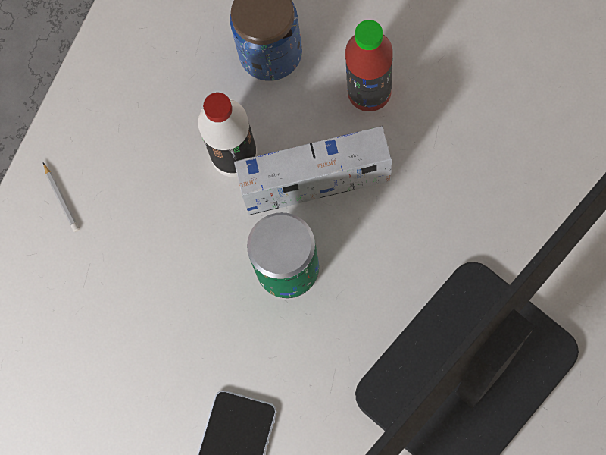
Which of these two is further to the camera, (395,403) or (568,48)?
(568,48)

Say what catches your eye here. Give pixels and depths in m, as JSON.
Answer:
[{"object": "bottle", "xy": [226, 133], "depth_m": 1.294}]

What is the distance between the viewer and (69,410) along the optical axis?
1353 mm

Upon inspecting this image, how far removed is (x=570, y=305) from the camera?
4.435ft

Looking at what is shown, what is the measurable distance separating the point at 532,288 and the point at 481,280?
22.1 centimetres

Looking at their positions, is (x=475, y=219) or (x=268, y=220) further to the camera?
(x=475, y=219)

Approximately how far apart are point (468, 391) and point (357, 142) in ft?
1.00

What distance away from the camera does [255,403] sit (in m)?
1.33

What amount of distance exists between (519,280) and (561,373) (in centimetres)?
40.0

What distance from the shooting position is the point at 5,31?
2.30 metres

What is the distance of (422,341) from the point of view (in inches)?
52.78

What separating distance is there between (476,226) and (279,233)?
251mm

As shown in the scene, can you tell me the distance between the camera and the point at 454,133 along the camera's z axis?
1.42 m

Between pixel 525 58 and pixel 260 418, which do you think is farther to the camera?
pixel 525 58

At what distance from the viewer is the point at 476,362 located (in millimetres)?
1089

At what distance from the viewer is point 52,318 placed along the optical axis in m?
1.38

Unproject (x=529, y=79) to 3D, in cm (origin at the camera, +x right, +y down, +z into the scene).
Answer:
(27.4, -17.9, 142.8)

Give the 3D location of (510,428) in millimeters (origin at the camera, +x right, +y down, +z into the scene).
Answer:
(230, 222, 1309)
